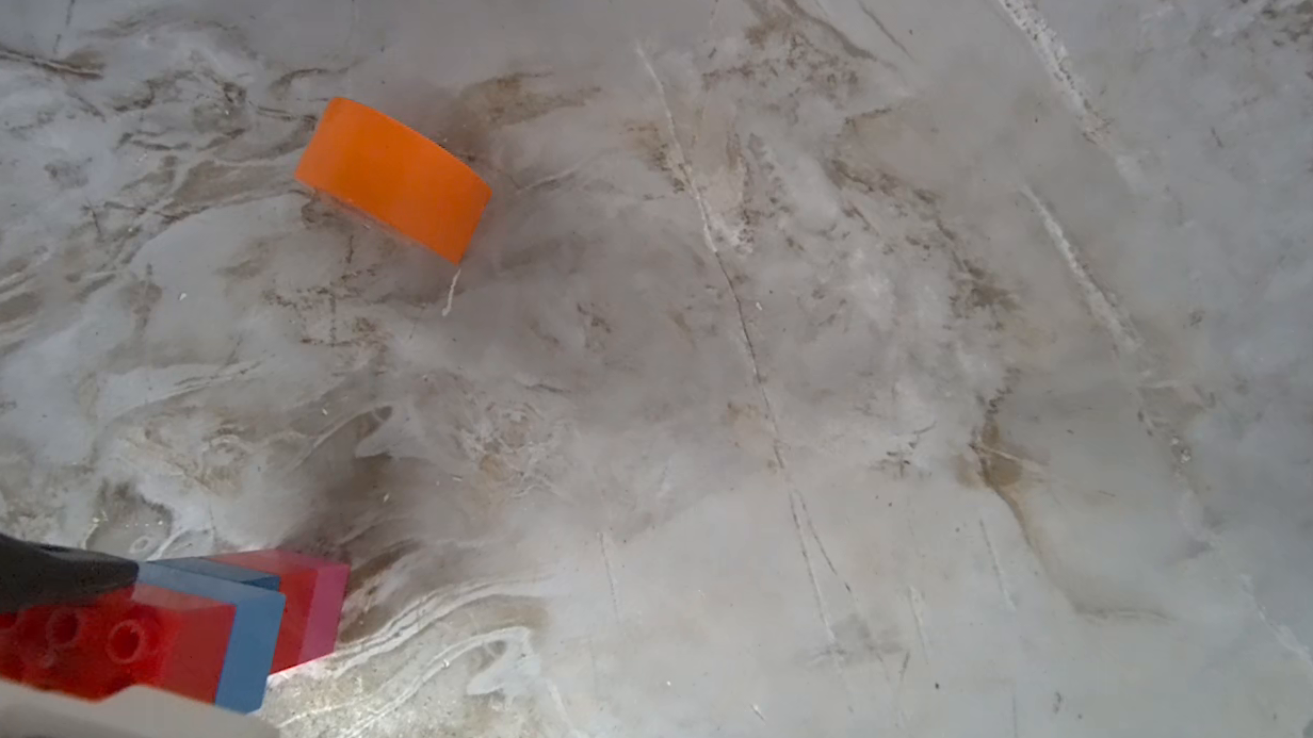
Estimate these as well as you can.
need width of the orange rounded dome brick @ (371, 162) 0.032 metres
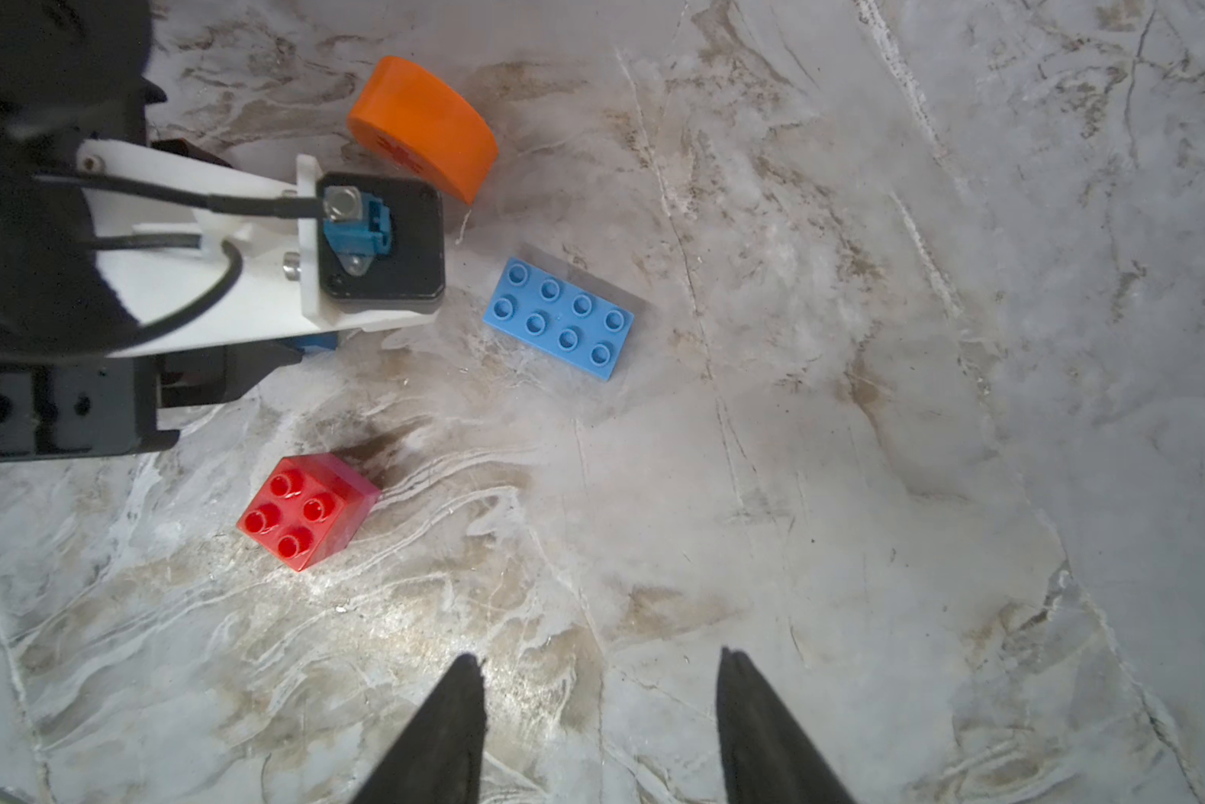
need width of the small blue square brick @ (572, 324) 0.031 metres
